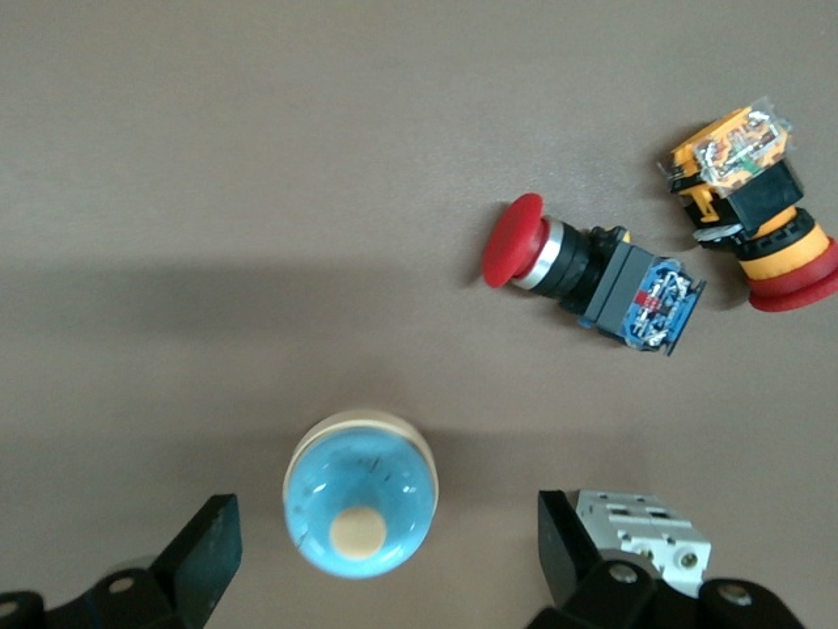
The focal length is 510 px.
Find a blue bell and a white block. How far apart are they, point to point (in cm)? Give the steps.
Blue bell: at (359, 495), depth ≈ 18.5 cm
White block: at (646, 526), depth ≈ 20.0 cm
Difference across the image ≈ 11.3 cm
Depth difference = 20.0 - 18.5 = 1.5 cm
Total distance = sqrt(difference across the image^2 + depth difference^2) = sqrt(11.3^2 + 1.5^2) = 11.4 cm
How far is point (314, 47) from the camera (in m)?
0.195
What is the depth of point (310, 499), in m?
0.187
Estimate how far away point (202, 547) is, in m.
0.123
